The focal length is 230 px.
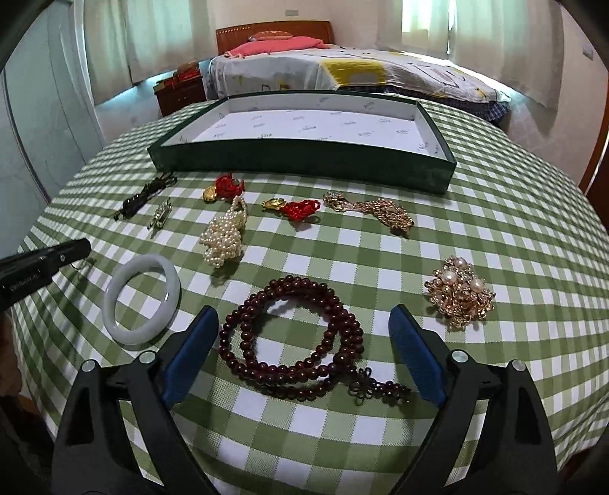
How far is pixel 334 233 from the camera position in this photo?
0.530 ft

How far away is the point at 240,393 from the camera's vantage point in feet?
0.31

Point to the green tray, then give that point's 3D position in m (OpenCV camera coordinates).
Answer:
(305, 164), at (0.000, -0.073, 0.201)

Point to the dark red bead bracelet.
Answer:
(293,335)

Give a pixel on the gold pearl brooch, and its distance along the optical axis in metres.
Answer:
(461, 291), 0.111 metres

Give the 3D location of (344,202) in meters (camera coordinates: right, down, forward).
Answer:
(0.031, -0.034, 0.182)

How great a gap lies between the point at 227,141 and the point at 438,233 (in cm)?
19.8

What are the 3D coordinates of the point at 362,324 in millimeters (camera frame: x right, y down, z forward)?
(31, 42, 118)

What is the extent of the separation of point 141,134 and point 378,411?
62.2 centimetres

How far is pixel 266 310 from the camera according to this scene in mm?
126

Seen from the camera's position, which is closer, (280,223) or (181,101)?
(280,223)

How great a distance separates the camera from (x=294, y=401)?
0.09 m

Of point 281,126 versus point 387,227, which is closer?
point 387,227

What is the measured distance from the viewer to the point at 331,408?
89 mm

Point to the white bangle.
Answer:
(143, 299)

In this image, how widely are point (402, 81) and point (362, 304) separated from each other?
811 millimetres

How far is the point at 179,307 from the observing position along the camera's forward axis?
0.420 feet

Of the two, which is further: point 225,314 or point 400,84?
point 400,84

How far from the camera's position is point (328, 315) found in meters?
0.12

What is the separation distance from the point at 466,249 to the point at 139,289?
0.792 ft

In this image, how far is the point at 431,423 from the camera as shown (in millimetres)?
76
